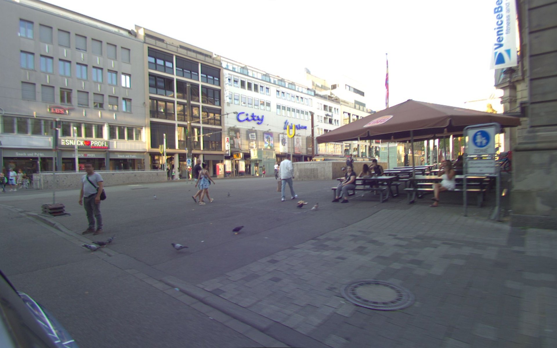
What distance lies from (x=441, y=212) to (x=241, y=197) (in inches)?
322

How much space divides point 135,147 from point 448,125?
39.1 meters

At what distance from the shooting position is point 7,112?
29.3m

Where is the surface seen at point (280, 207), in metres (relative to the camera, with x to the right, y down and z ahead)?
(0.20, 1.14, 9.87)

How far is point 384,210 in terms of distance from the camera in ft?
27.7

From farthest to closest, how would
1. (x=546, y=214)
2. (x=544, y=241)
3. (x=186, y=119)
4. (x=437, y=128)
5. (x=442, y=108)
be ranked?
(x=186, y=119) → (x=442, y=108) → (x=437, y=128) → (x=546, y=214) → (x=544, y=241)

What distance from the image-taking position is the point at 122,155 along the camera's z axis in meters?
38.0

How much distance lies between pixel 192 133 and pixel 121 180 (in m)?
16.8

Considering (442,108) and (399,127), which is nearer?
(399,127)

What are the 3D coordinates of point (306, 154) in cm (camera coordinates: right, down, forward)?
(777, -426, 6869)

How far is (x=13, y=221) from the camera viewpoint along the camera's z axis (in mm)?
8795

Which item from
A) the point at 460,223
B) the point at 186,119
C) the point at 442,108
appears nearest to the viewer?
the point at 460,223

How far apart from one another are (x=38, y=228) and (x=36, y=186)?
26248mm

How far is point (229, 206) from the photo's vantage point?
10787 millimetres

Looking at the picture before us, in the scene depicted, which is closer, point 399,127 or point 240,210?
point 399,127

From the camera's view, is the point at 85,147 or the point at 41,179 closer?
the point at 41,179

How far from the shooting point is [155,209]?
10.4 metres

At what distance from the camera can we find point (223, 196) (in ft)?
45.6

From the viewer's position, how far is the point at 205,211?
31.5ft

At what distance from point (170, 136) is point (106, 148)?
9.03m

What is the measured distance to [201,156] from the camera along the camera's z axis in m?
46.8

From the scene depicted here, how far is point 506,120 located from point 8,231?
1468 centimetres

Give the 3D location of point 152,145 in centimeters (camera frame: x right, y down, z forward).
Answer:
(-1719, -381, 4085)
